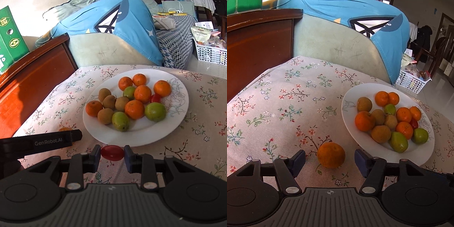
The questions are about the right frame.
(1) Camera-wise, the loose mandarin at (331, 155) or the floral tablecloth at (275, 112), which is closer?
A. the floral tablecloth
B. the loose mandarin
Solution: B
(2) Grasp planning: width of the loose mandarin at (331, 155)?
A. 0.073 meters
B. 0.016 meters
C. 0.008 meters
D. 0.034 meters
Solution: D
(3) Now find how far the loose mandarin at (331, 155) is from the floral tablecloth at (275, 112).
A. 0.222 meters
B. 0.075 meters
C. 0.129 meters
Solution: C
